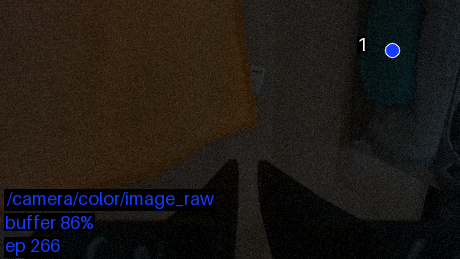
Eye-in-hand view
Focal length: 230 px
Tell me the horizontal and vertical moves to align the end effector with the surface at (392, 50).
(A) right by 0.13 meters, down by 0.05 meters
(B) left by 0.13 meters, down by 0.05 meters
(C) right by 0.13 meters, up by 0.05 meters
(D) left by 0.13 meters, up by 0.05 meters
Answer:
(C)
